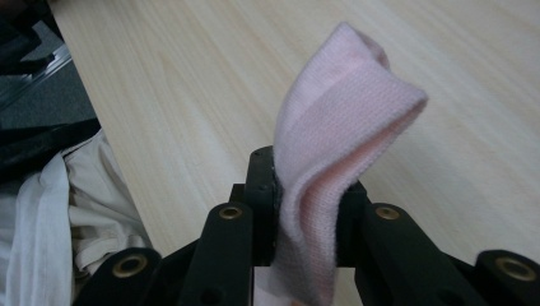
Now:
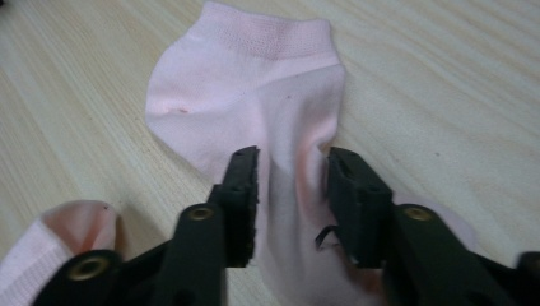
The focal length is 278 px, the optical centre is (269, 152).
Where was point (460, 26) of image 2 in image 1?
out of view
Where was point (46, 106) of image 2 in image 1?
[220, 28]
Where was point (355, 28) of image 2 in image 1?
out of view
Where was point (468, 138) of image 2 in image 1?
out of view
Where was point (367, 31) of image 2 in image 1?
out of view
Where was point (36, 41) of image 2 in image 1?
out of view
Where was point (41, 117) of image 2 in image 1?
[216, 36]
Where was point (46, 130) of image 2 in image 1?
[220, 46]
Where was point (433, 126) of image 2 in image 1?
out of view
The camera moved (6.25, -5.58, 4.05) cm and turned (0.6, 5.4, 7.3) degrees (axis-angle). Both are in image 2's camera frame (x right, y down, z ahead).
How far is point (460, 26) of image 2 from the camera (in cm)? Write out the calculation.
In image 1: out of view, so can't triangulate
Estimated depth ≈ 12.5 cm
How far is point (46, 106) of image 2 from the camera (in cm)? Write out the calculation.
In image 1: (220, 28)
Lens distortion: small
Without the rotation = (220, 28) rotated by (-0.6, -5.4, -7.3) degrees = (177, 38)
Disparity in x = 177 - 46 = 131 px
Pixels from centre = 177 - 269 = -92 px
Depth = (focal length · move right - pixels from centre · move ahead) / disparity = (278 · 6.25 - (-92) · 4.05) / 131 = (1737.5 - (-372.6)) / 131 = 2110.1 / 131 = 16.1 cm
